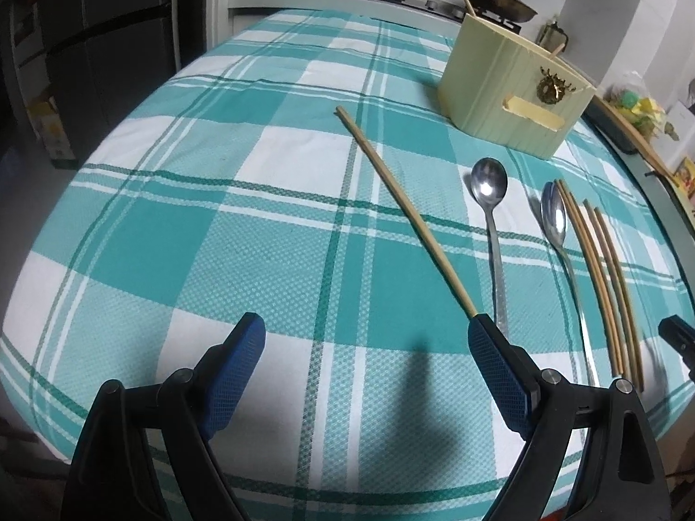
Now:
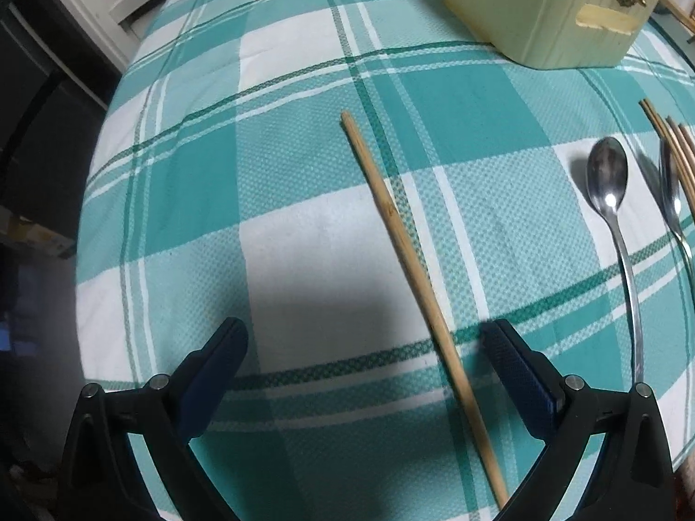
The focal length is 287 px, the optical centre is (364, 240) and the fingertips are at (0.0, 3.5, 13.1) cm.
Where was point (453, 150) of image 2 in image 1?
[392, 142]
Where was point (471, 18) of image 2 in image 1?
[445, 102]
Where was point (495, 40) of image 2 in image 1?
[452, 115]
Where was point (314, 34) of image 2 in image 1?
[351, 77]
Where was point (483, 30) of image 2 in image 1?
[449, 109]
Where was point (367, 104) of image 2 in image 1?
[359, 112]
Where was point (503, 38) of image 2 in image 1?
[455, 113]
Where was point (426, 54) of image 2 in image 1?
[405, 107]
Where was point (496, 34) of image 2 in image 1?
[453, 110]
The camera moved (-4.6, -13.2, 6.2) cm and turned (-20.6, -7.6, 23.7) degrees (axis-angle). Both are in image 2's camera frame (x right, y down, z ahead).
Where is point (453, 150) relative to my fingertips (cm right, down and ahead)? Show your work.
In image 1: (392, 142)
Lens distortion: small
Corrected for the turn = (392, 142) rotated by (20.6, 7.6, -23.7) degrees = (364, -9)
Disparity in y = -9 − 150 = -159 px
Pixels from centre = -9 − 240 = -249 px
Depth = (focal length × move down − pixels from centre × move ahead) ÷ disparity = (287 × (-13.2) − (-249) × 6.2) ÷ (-159) = (-3788.4 − (-1543.8)) ÷ (-159) = -2244.6 ÷ (-159) = 14.1 cm
Right of the camera ≈ 4.7 cm
Down from the camera ≈ -4.8 cm
Offset = (right, down, depth) − fingertips = (4.7, -4.8, 14.1) − (0.0, 3.5, 13.1) = (4.7, -8.3, 1.0) cm
Between the fingers? no
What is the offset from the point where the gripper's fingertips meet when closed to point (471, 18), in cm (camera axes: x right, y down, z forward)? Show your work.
In image 1: (445, 102)
Lens distortion: too large to triangulate
Depth by eye ≈ 15.9 cm
Right of the camera ≈ 8.2 cm
Down from the camera ≈ -17.0 cm
Offset = (right, down, depth) − fingertips = (8.2, -17.0, 15.9) − (0.0, 3.5, 13.1) = (8.2, -20.5, 2.8) cm
Between the fingers? no
